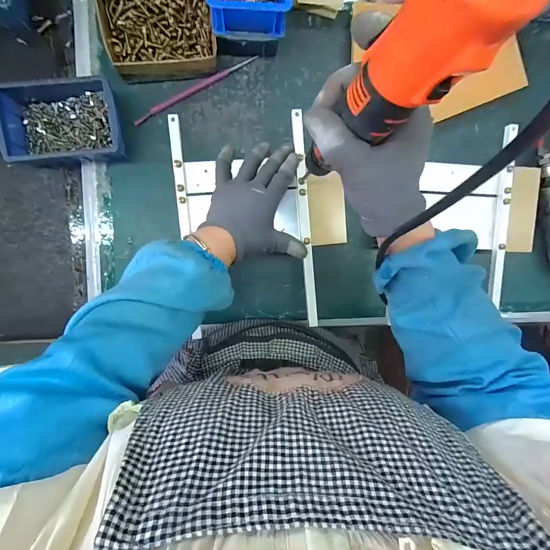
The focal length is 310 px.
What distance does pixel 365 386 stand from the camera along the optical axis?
0.242 metres

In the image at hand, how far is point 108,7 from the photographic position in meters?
0.402

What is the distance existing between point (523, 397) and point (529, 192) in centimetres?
37.2

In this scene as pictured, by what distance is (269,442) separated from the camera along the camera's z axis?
7.04 inches

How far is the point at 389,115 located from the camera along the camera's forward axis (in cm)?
17.3

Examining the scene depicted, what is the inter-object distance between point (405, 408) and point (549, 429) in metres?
0.101

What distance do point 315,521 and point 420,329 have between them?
18.5 cm

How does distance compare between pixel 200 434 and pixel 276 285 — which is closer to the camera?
pixel 200 434

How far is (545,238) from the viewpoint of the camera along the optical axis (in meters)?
0.512

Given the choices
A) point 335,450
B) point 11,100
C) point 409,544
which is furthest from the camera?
point 11,100

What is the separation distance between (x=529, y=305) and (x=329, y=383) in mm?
479

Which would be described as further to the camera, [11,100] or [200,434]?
[11,100]

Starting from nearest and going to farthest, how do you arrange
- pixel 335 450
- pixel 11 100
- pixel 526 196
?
pixel 335 450
pixel 11 100
pixel 526 196

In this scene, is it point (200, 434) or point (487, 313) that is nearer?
point (200, 434)

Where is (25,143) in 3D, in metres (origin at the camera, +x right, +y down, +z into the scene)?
(-0.347, -0.183, 0.428)

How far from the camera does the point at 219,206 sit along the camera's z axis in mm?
378

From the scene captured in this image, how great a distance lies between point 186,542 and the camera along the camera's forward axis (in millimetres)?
139

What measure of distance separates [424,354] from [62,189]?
0.512m

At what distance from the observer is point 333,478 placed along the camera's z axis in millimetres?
166

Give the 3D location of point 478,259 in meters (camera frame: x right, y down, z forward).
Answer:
(0.317, -0.024, 0.479)

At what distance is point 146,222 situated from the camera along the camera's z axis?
46.4cm

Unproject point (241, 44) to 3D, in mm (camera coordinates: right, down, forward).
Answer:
(-48, -323, 432)

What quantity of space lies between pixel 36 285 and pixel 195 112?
0.344 m
